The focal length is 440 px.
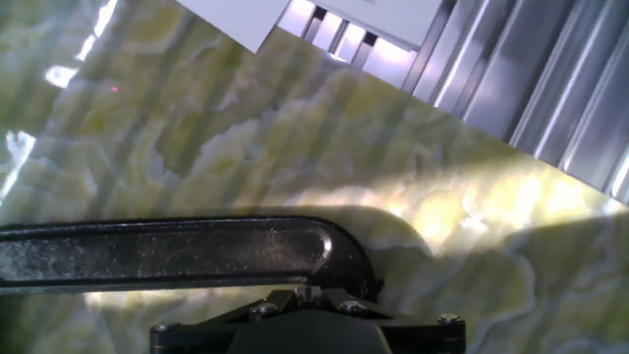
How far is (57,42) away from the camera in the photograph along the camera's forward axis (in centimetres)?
30.4

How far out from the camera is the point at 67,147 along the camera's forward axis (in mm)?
304

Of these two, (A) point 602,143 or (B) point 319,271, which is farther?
(A) point 602,143

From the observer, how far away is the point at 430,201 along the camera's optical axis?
308 millimetres

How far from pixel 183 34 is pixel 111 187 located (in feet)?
0.378

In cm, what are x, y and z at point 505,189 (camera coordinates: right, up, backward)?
(13.1, -1.1, -30.9)

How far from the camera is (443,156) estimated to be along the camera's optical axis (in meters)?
0.309

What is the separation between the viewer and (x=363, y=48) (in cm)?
30.8

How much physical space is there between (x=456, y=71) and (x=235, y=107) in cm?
15.6

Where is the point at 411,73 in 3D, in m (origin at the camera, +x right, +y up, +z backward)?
(0.065, 0.069, -0.309)

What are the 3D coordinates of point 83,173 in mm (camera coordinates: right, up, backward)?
(-160, 0, -304)

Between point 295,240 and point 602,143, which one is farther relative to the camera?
point 602,143

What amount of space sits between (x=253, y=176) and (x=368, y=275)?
102 mm

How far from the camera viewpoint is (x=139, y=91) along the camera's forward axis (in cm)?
30.5

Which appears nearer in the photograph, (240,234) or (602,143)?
(240,234)

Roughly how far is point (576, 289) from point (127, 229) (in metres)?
0.308

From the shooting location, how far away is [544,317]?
0.310 m

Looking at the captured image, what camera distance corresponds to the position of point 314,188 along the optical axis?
30.7 centimetres

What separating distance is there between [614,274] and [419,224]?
0.142 m

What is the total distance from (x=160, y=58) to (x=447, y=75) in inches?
7.81

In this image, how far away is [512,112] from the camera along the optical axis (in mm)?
310
